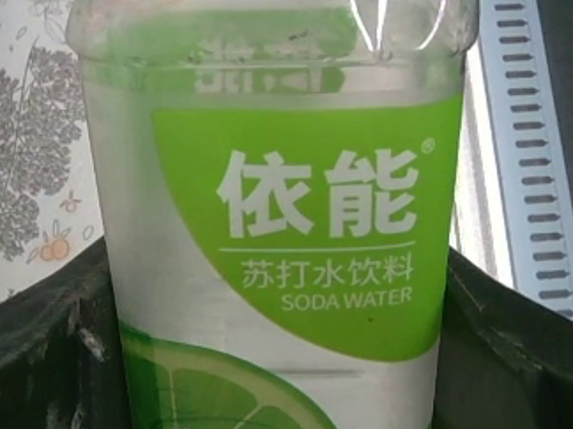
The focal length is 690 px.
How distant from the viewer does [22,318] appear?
0.289ft

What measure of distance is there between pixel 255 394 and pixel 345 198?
0.112 ft

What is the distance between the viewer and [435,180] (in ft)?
0.304

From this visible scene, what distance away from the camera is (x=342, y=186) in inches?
3.48

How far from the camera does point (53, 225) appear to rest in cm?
39.3

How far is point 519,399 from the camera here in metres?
0.080

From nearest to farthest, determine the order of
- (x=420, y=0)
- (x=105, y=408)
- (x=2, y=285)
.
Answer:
(x=420, y=0) < (x=105, y=408) < (x=2, y=285)

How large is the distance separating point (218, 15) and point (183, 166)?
0.065 ft

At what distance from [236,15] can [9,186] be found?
13.80 inches

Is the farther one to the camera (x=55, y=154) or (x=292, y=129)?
(x=55, y=154)

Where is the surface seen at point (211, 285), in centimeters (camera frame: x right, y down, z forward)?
(-1.0, 0.9, 9.5)

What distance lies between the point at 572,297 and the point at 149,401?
343 mm

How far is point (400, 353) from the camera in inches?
4.05

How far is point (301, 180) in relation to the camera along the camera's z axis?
3.46 inches

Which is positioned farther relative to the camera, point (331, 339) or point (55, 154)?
point (55, 154)

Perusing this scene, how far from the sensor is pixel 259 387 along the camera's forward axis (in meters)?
0.103

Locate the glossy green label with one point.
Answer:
(280,255)

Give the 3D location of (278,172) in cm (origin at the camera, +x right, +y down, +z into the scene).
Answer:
(-0.1, -0.5, 8.7)
